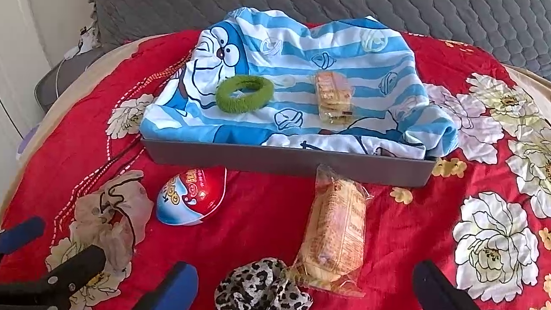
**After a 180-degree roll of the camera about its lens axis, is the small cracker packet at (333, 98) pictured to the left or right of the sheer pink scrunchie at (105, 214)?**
Left

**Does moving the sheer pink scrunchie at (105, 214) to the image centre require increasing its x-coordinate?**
Yes

